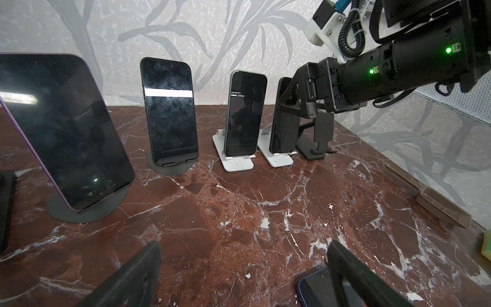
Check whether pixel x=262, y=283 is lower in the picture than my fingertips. Yes.
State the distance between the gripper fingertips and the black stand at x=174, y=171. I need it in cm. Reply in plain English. The black stand at x=174, y=171 is located 24.8 cm from the end effector's fingertips.
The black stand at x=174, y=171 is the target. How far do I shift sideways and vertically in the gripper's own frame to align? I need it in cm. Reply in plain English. In the tool frame, pointing the fingers straight at the black stand at x=174, y=171 calls for a shift of 12.5 cm left and 7.9 cm down.
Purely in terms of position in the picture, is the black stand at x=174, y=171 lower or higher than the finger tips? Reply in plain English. The black stand at x=174, y=171 is higher in the picture.
